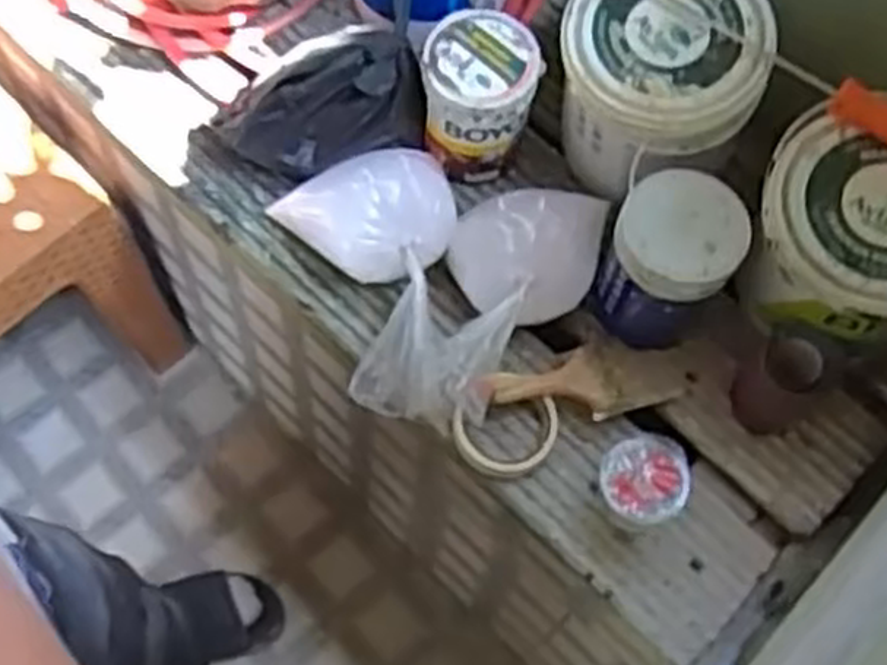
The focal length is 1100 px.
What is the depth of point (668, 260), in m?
0.95
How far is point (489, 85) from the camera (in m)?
1.03
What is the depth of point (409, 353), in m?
0.97
